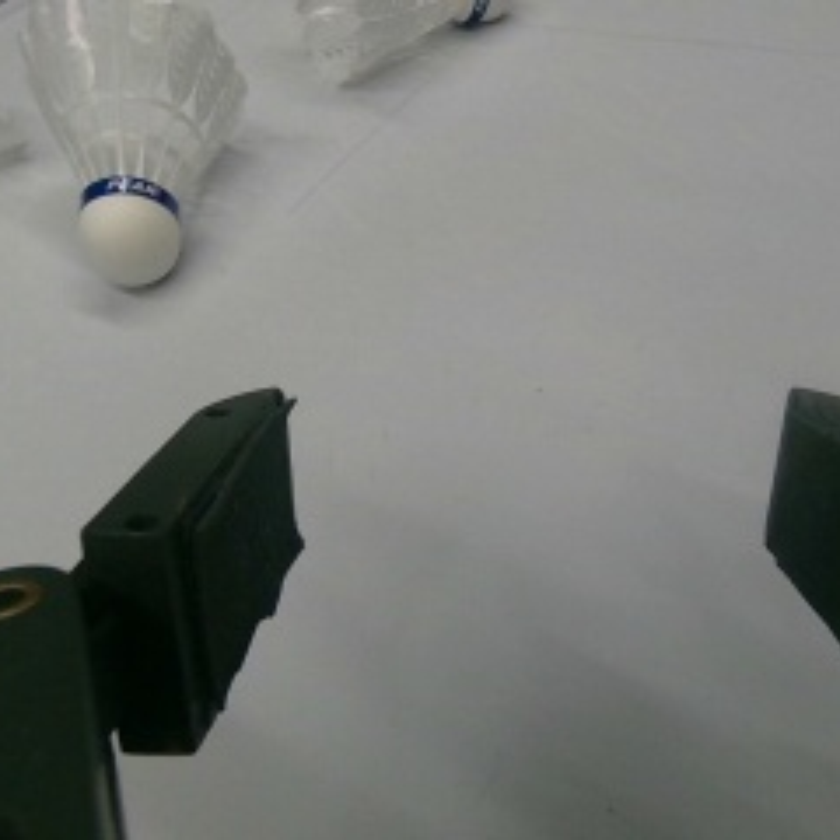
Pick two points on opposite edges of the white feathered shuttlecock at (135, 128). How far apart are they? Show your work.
Actual size ≈ 5.7 cm
Edges: (64, 152), (243, 92)
Size in the image = √((243 - 64)² + (152 - 92)²) = 189 px
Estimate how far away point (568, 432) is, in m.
0.17
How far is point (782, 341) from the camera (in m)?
0.18
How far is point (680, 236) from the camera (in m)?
0.20
